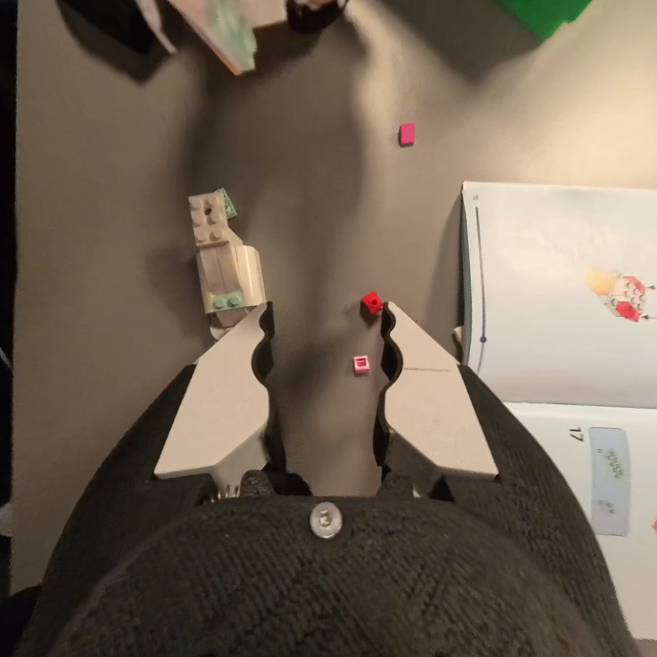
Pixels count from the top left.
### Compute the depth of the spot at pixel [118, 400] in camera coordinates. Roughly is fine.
Depth: 16 cm.

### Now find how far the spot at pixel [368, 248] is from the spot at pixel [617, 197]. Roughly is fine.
approx 14 cm

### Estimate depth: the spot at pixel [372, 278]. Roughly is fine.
Approximately 16 cm.

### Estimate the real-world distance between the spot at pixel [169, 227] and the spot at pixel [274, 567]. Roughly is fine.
It comes to 17 cm.

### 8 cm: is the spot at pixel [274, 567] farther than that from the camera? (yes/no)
no

